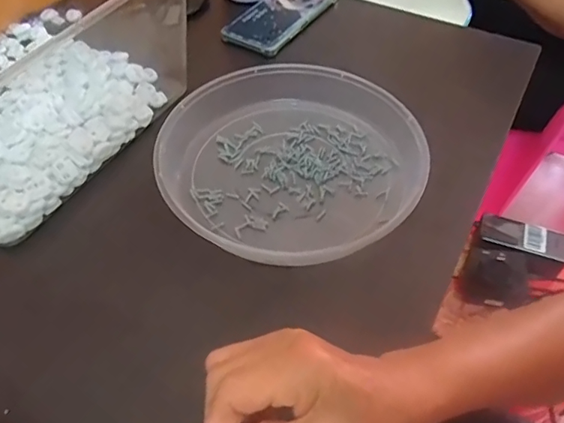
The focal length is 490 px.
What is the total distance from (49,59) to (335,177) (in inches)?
14.38

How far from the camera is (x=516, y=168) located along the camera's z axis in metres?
1.028

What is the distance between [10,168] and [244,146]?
0.211m

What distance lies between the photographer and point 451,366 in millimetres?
287

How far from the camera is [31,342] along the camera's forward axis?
1.192 ft

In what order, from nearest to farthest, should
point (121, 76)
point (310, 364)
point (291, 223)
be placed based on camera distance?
1. point (310, 364)
2. point (291, 223)
3. point (121, 76)

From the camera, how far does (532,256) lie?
0.720 metres

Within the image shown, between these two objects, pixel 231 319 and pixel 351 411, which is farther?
pixel 231 319

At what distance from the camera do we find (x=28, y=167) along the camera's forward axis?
431 millimetres

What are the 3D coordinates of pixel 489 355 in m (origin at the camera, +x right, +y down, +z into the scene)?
(0.124, 0.086, 0.294)

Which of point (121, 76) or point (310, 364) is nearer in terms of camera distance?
point (310, 364)

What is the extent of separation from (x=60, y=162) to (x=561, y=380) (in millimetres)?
418

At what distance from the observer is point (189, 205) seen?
16.91 inches

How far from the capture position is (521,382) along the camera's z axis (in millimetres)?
289

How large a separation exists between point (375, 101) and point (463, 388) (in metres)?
0.302

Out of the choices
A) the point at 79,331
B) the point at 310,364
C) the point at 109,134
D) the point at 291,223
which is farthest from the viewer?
the point at 109,134

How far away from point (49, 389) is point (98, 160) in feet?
0.679

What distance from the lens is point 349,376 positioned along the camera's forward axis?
0.243m

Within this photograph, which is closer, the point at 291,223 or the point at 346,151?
the point at 291,223

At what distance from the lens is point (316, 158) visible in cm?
47.2

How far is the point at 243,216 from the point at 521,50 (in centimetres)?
42.1

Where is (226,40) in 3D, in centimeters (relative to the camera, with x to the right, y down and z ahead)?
(-6.9, -21.1, 60.7)

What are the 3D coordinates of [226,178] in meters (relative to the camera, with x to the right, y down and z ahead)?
(-0.052, -0.031, 0.463)
